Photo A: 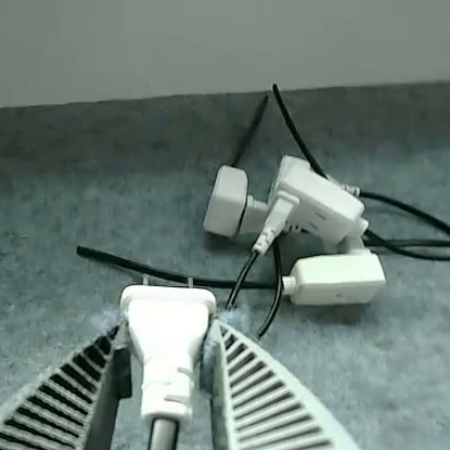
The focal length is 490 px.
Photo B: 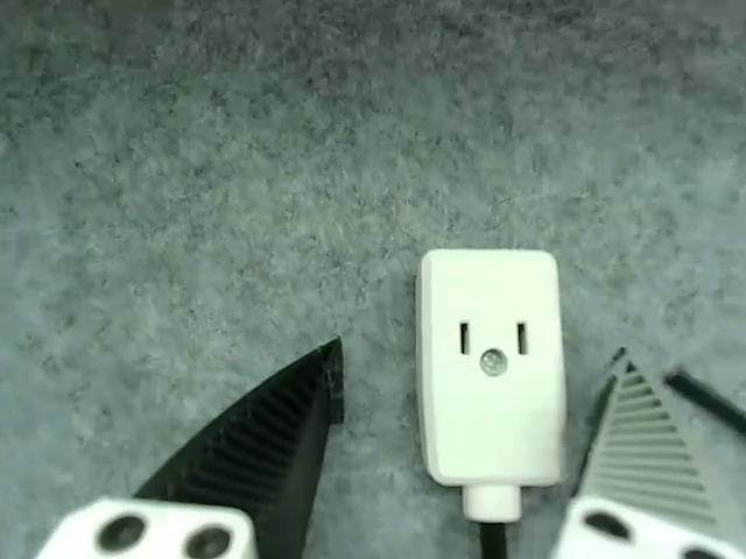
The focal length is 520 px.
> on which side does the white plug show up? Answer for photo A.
right
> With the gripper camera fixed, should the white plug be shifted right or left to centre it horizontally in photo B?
left
